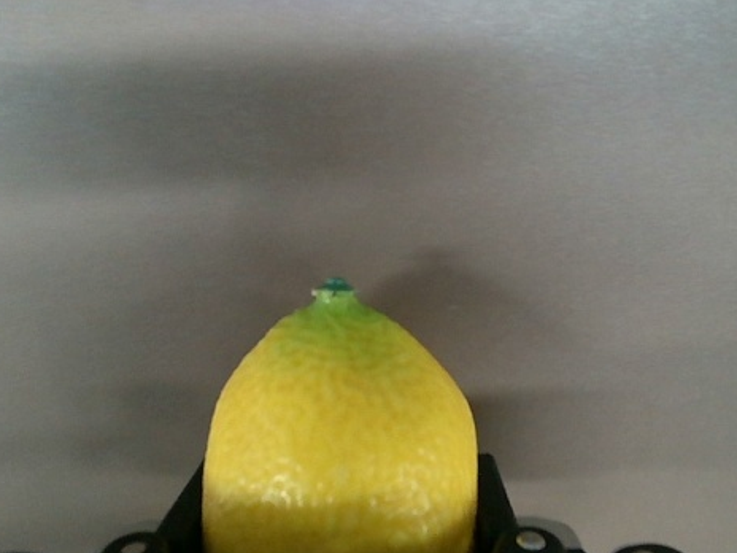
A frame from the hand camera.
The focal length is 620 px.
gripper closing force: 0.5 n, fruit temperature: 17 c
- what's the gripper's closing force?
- 0.5 n
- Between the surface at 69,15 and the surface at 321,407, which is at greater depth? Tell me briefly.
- That's the surface at 69,15.
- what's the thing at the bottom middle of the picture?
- a lemon
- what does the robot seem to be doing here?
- gripping a lemon
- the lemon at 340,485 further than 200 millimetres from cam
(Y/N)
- N
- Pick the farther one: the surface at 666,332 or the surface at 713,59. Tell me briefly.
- The surface at 666,332 sits farther back.
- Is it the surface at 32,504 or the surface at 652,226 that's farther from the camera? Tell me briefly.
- The surface at 32,504 is further away.
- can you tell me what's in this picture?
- a yellow lemon with a green stem end sits between black gripper fingers in front of a plain grey surface.
